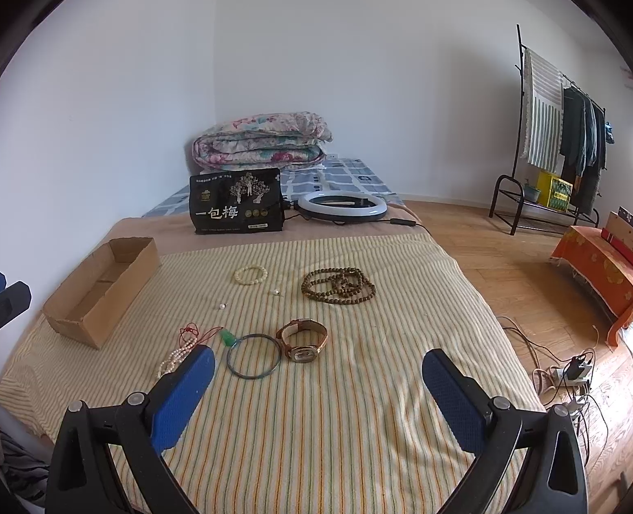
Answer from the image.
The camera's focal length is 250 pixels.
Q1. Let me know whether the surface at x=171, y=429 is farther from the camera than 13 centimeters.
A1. No

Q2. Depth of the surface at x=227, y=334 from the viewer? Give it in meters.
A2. 0.317 meters

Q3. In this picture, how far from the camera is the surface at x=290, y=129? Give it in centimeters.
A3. 115.0 centimeters

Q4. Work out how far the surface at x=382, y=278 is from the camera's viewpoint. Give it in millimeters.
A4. 424 millimeters

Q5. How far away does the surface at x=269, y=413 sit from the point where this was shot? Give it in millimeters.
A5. 222 millimeters

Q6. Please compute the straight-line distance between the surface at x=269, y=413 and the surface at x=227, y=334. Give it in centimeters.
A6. 13.2 centimeters

